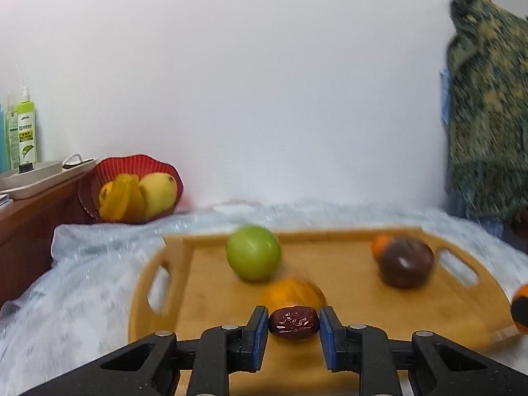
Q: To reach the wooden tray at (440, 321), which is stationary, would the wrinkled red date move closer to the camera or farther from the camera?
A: Farther.
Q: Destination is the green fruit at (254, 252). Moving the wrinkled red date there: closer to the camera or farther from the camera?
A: Farther.
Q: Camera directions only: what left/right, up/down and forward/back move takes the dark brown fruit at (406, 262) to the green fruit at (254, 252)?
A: Left: 16.1 centimeters, up: 1.2 centimeters and back: 0.2 centimeters.
